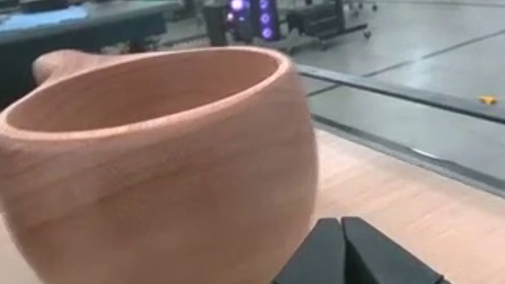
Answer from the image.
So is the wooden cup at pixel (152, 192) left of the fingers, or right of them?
Left
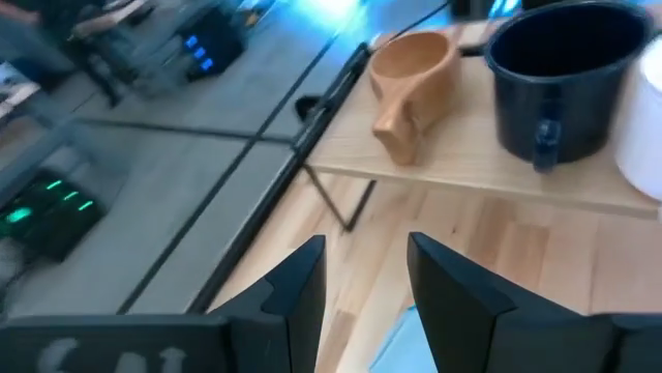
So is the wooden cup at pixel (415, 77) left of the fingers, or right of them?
Right
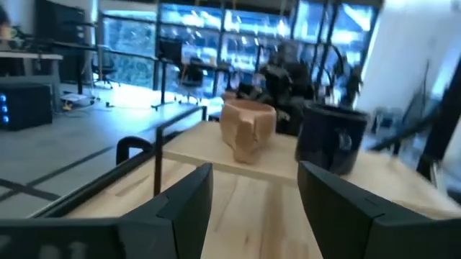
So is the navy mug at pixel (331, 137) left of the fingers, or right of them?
Right
